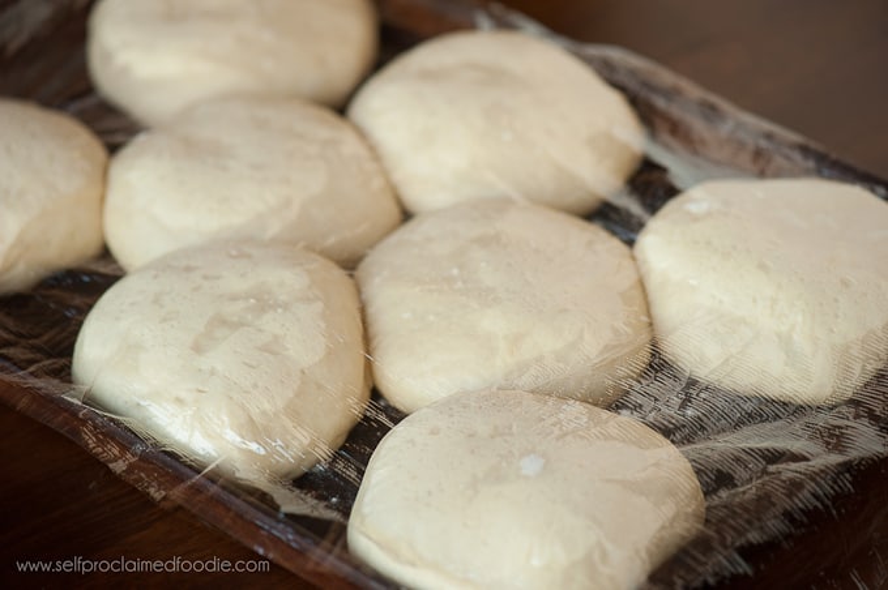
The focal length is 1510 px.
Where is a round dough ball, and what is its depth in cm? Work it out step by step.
Pixel: (230, 357)
Edges: (79, 336), (366, 375)
Apparent size = sqrt((366 - 79)^2 + (375 - 336)^2) = 290 px
Physical size: about 9.8 cm
Depth = focal length * physical size / apparent size = 1510 * 9.8 / 290 = 51.0 cm
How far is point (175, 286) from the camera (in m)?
0.532
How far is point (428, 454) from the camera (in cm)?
46.9
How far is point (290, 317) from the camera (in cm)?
52.1
